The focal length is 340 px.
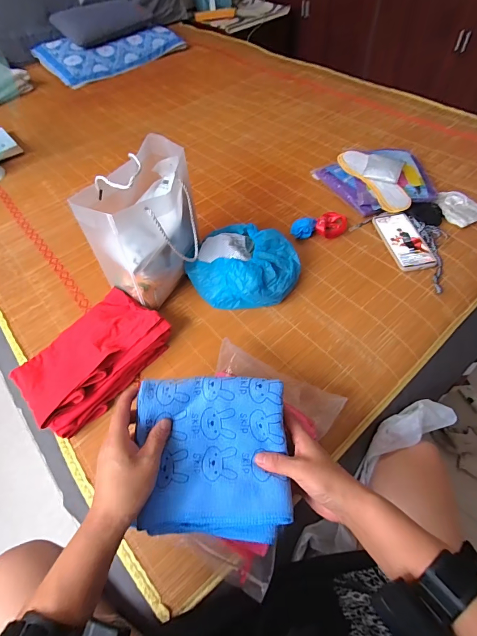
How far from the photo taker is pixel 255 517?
376 millimetres

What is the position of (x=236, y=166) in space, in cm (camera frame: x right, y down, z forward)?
(-0.6, -44.4, 100.2)

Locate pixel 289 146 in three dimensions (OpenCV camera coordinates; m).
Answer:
(0.158, -0.529, 1.055)

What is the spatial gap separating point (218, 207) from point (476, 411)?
1.00 m

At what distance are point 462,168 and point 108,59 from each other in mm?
1513

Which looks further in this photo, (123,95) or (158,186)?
(123,95)

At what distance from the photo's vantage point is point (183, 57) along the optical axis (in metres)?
1.60

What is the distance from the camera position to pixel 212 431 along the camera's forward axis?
41.8 cm

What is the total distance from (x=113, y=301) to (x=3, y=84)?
1308 mm

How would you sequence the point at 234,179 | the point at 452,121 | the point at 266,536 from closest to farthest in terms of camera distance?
the point at 266,536
the point at 234,179
the point at 452,121

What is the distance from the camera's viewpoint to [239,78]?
142.4 cm

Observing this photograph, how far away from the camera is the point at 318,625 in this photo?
0.48 m

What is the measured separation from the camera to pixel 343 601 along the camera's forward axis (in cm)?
42.9

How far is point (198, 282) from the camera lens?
678mm

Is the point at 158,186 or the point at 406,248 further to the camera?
the point at 406,248

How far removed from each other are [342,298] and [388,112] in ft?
2.98

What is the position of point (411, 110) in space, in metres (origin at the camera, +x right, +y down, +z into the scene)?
(0.601, -0.719, 1.186)

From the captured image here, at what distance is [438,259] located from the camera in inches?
28.52

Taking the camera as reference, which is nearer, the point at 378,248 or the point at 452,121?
the point at 378,248

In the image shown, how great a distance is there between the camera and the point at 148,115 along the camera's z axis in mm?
1291

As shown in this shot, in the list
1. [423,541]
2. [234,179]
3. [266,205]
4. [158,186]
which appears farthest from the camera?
[234,179]

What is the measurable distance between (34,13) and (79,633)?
213.0 cm

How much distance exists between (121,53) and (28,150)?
78.4 cm
